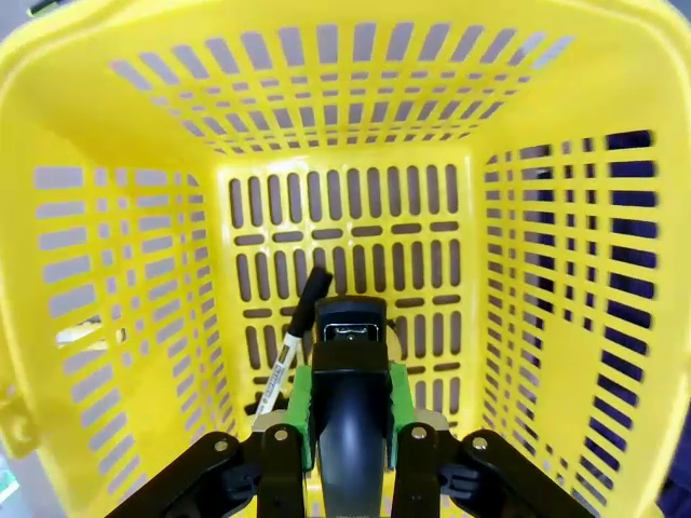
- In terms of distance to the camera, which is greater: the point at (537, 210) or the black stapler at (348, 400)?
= point at (537, 210)
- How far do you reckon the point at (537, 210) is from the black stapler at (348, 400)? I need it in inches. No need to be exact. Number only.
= 6
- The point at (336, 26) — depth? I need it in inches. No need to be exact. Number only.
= 4
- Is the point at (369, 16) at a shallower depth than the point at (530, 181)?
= yep
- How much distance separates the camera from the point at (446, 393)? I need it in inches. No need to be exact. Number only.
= 12
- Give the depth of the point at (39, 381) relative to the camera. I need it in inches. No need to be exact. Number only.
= 4
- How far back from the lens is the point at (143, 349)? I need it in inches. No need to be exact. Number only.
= 7
